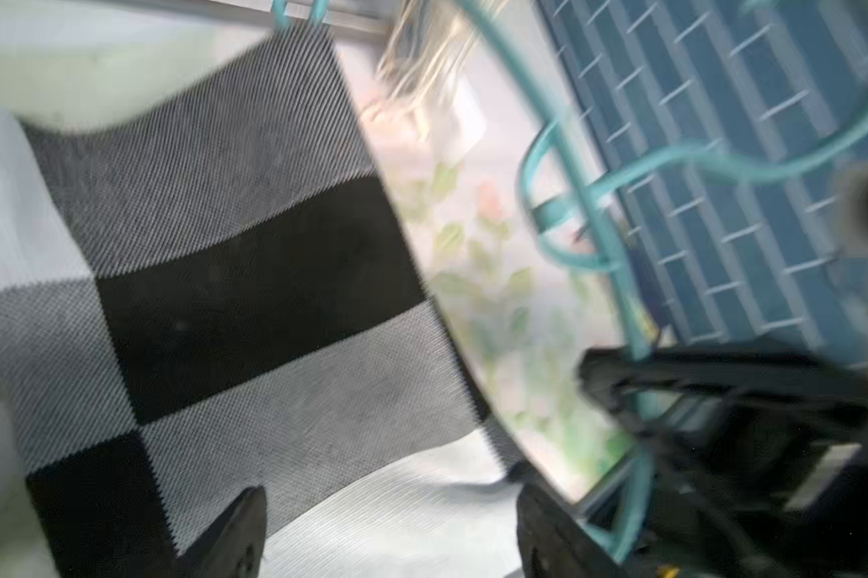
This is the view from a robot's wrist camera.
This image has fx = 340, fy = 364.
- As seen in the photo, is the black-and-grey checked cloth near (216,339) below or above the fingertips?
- Above.
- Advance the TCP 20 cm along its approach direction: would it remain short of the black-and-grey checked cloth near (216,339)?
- No.
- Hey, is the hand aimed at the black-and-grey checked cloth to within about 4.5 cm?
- No.
